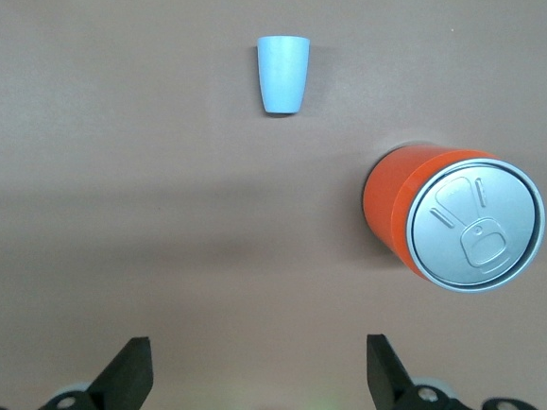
Operator: Project the centers of the grey lid at x=475, y=219 and the cup at x=282, y=54 onto the image's horizontal axis. Which end of the resulting interval, left or right, comes from the cup at x=282, y=54?
Robot: left
Operator: If the photo is rotated 90 degrees clockwise, which ends up farther right: the grey lid at x=475, y=219 or the cup at x=282, y=54?
Robot: the cup
Operator: Would a sideways shift to the camera's right take the gripper toward or away from the grey lid at x=475, y=219?
Robot: toward
Operator: If you stood facing the lens, would the orange cylindrical can at x=429, y=194 be on your right compared to the cup at x=282, y=54?
Robot: no
